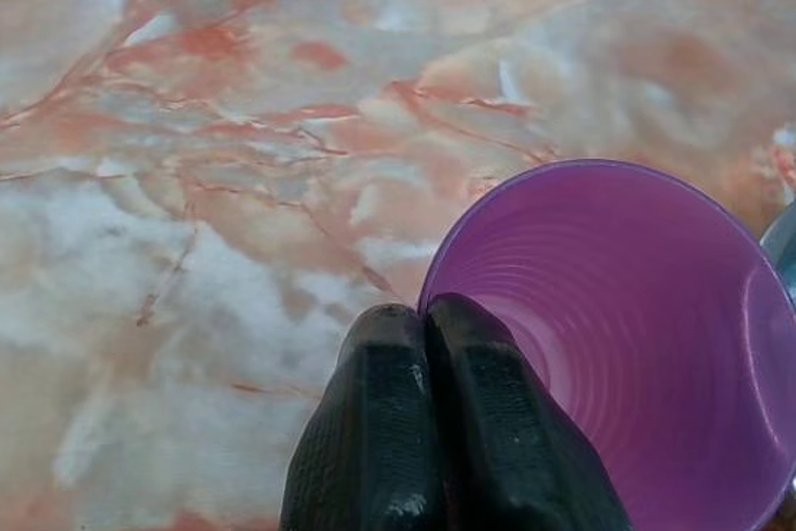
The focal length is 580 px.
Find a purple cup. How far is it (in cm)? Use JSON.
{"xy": [639, 297], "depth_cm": 14.0}
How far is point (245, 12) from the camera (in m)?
0.291
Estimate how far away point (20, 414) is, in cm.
17.4
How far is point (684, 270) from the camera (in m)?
0.126
